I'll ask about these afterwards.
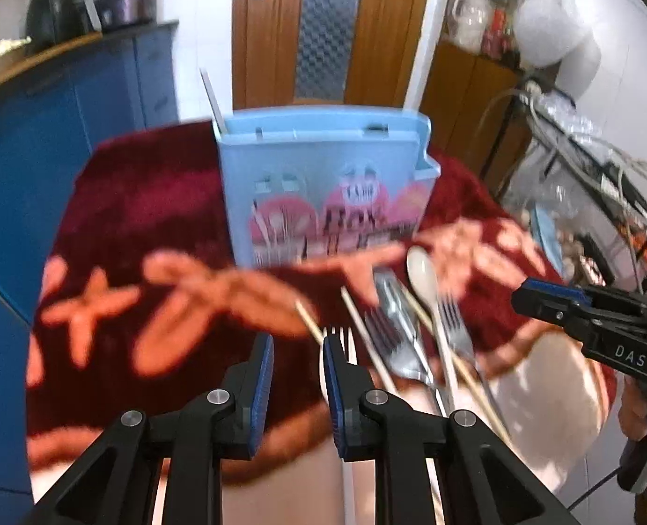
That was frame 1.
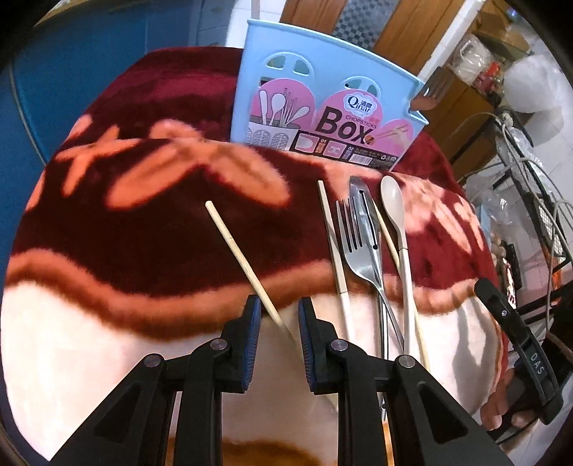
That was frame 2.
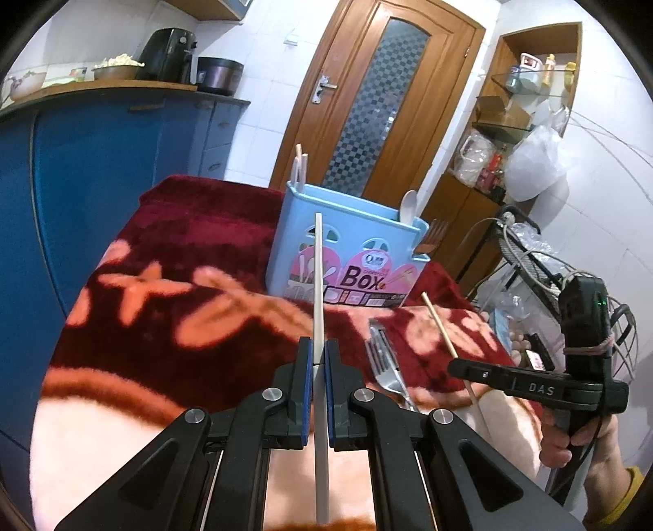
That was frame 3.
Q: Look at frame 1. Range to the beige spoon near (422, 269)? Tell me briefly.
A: Depth: 243 mm.
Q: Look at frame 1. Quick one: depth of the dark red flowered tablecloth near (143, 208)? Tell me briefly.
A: 257 mm from the camera.
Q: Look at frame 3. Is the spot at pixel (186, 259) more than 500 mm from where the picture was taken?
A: no
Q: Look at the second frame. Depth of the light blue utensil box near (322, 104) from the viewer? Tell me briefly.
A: Roughly 148 mm from the viewpoint.
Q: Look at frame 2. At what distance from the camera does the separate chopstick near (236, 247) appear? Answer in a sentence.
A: Its depth is about 132 mm.
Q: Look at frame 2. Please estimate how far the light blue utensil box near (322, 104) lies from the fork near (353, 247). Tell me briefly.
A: 114 mm or so.
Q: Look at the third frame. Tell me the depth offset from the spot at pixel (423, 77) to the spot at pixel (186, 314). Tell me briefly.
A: Roughly -806 mm.
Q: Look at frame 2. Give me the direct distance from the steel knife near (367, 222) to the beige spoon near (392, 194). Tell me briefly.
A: 50 mm or so.
